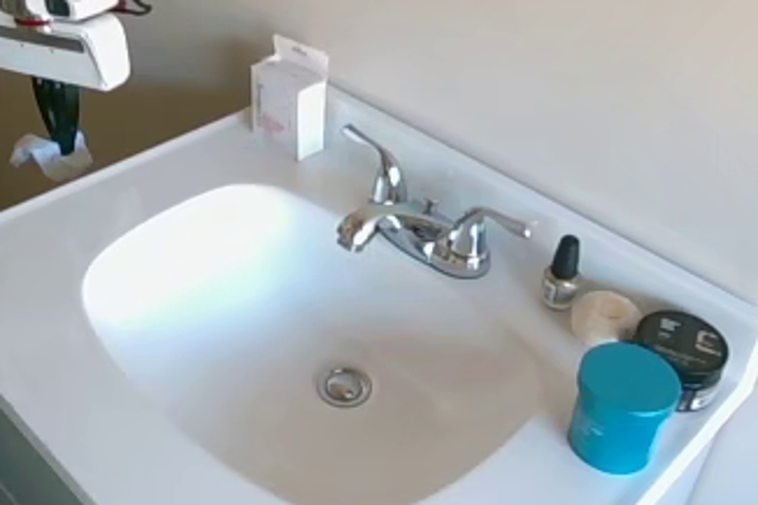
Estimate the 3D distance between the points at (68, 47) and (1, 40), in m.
0.103
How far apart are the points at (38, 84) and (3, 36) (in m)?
0.065
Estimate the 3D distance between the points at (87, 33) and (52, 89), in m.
0.116
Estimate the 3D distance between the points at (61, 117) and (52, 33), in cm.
10.3
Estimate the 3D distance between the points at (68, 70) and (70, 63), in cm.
1.0
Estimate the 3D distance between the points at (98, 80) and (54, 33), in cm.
7.2
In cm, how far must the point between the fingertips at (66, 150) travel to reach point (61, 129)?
3.6
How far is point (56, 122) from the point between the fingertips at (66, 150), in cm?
4.2
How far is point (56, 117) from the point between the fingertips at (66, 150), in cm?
4.8
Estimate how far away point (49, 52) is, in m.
0.982
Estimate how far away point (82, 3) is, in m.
0.921
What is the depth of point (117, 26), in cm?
95.8
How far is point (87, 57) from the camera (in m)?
0.954
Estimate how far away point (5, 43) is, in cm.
101.4
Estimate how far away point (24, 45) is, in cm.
99.9
